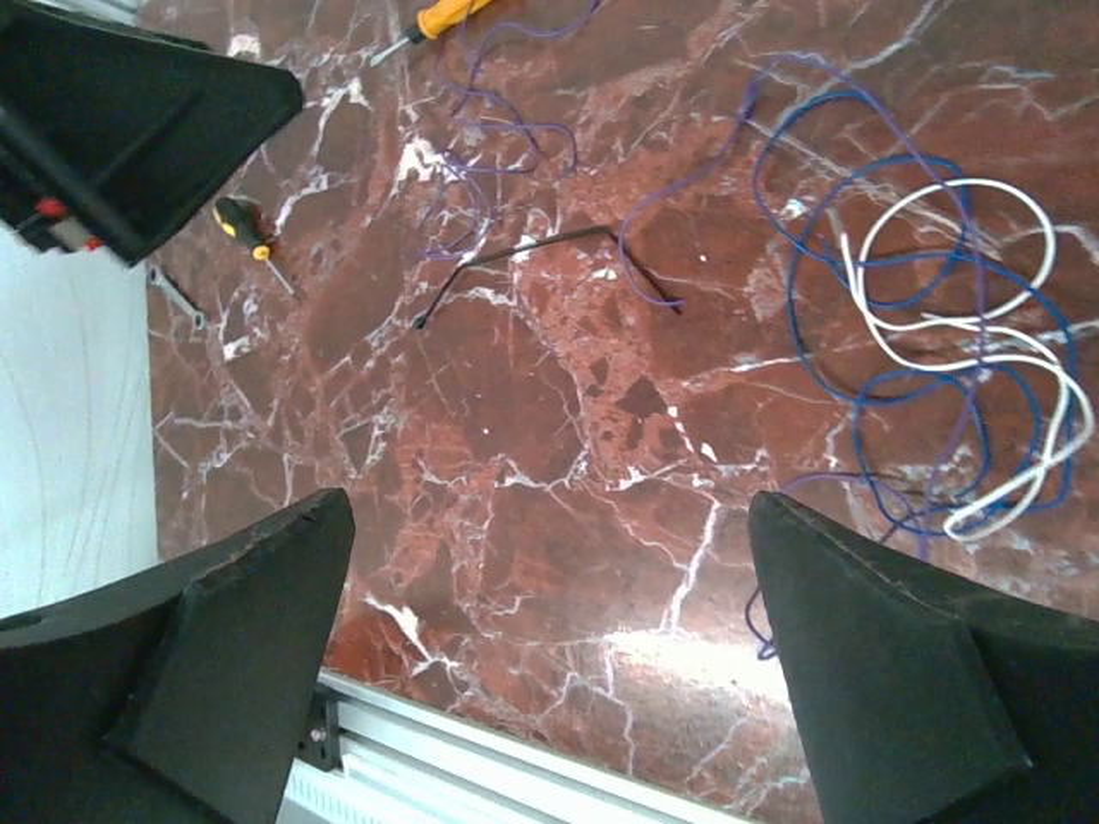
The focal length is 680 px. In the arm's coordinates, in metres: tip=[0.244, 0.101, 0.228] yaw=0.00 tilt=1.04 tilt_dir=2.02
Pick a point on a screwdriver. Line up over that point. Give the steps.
Screwdriver: pixel (421, 30)
Spot straight below the gripper: (819, 456)
Error right in the image: about -0.255 m
Error up in the image: about 0.291 m
Image right, in the arm's axes = (cos(yaw), sin(yaw)) = (cos(0.00), sin(0.00)) = (1.000, 0.000)
Image up, in the arm's axes = (-sin(yaw), cos(yaw)) = (0.000, 1.000)
Move = error right * image right + error up * image up = -0.255 * (1.000, 0.000) + 0.291 * (0.000, 1.000) = (-0.255, 0.291) m
New position = tip + move = (0.244, 0.101) + (-0.255, 0.291) = (-0.011, 0.392) m
Distance to move = sqrt((-0.255)^2 + 0.291^2) = 0.387 m
Lined up before moving (within 0.02 m)? 0.387 >= 0.02, so no
